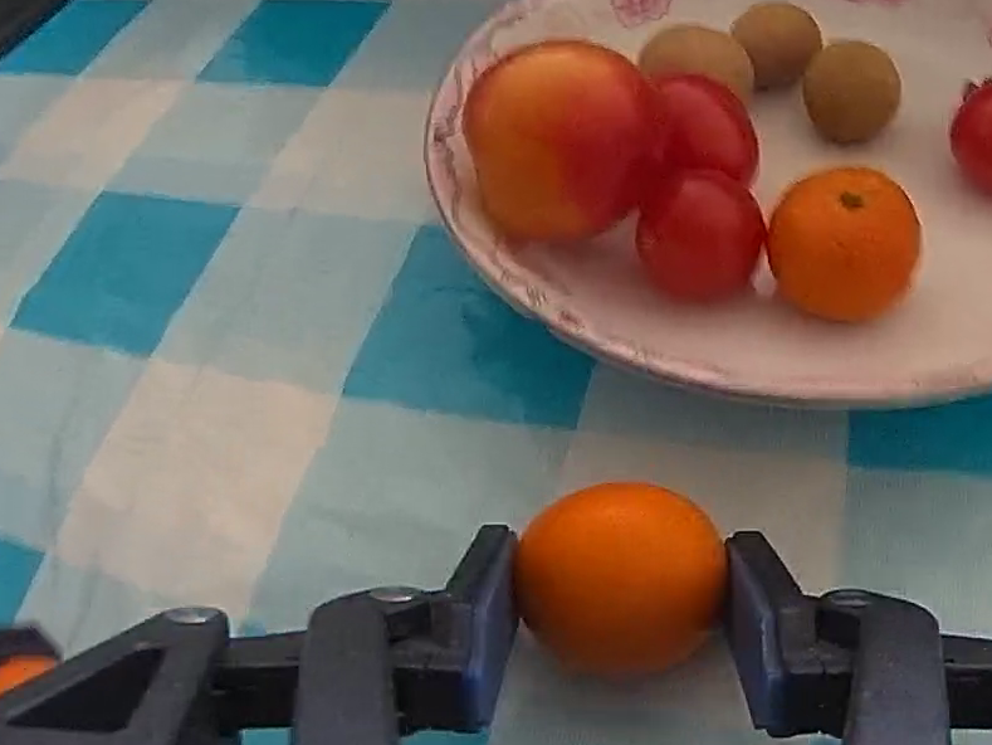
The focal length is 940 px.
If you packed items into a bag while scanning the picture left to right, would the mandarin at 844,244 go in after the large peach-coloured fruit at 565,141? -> Yes
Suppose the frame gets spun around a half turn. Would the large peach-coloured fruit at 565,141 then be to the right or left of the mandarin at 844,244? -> Right
